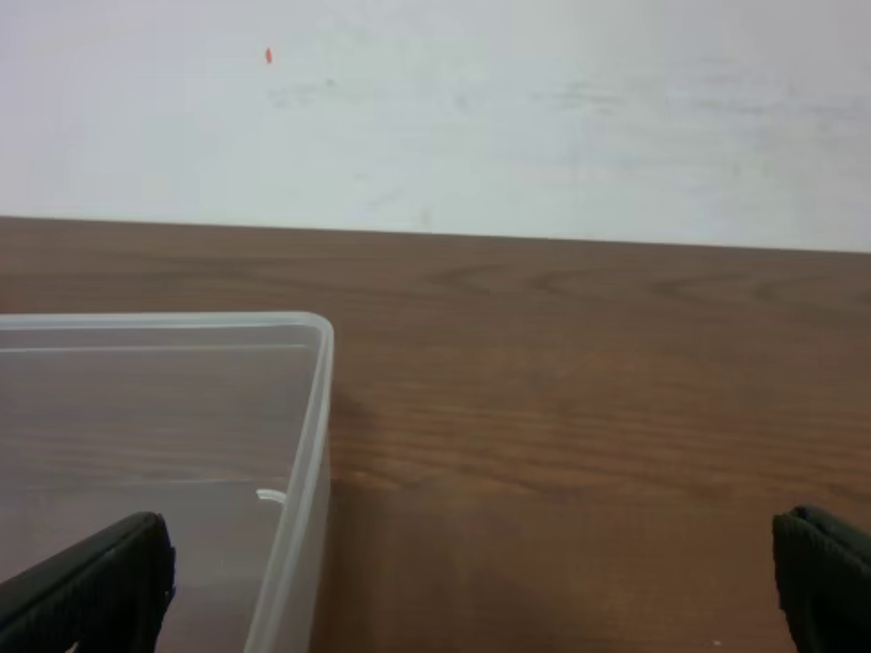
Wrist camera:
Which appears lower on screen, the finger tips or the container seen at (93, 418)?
The finger tips
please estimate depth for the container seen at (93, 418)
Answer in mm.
354 mm
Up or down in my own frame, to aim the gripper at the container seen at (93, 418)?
Down
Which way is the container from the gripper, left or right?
Left
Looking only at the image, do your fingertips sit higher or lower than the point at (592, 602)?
Higher
